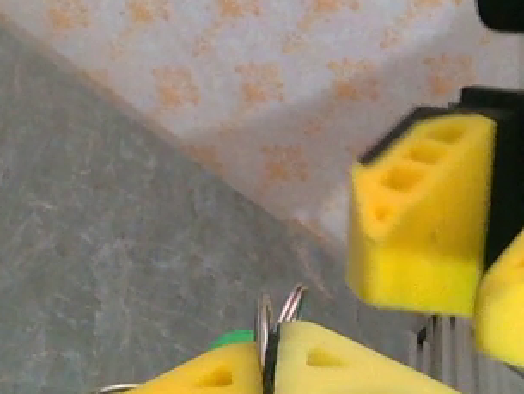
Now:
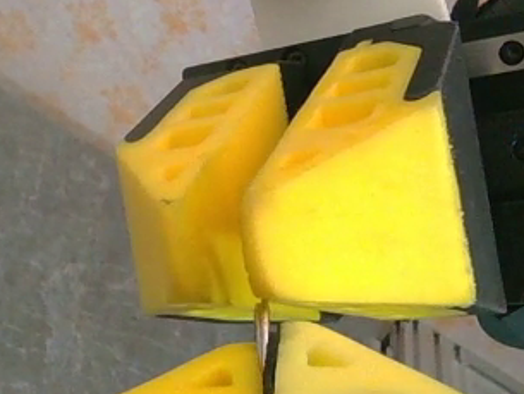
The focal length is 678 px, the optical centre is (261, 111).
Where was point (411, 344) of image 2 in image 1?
[448, 342]
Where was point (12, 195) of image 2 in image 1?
[64, 169]
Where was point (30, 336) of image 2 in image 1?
[80, 307]
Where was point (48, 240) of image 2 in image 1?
[98, 214]
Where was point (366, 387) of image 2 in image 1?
on the gripper
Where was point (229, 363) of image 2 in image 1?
on the gripper
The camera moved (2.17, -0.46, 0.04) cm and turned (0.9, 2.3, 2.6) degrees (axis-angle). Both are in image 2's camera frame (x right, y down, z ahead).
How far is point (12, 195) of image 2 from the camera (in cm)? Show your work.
Same point in image 1: (64, 169)
Lens distortion: small
Corrected for the turn = (64, 169) rotated by (-0.9, -2.3, -2.6) degrees = (37, 190)
Disparity in x = 37 - 12 = 25 px
Pixels from centre = 37 - 261 = -224 px
Depth = (focal length * move right - pixels from centre * move ahead) / disparity = (678 * 2.17 - (-224) * 0.04) / 25 = (1471.26 - (-8.96)) / 25 = 1480.22 / 25 = 59.2 cm
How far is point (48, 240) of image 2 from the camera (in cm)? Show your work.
Same point in image 1: (98, 214)
Lens distortion: small
Corrected for the turn = (98, 214) rotated by (-0.9, -2.3, -2.6) degrees = (74, 234)
Disparity in x = 74 - 48 = 26 px
Pixels from centre = 74 - 261 = -187 px
Depth = (focal length * move right - pixels from centre * move ahead) / disparity = (678 * 2.17 - (-187) * 0.04) / 26 = (1471.26 - (-7.48)) / 26 = 1478.74 / 26 = 56.9 cm
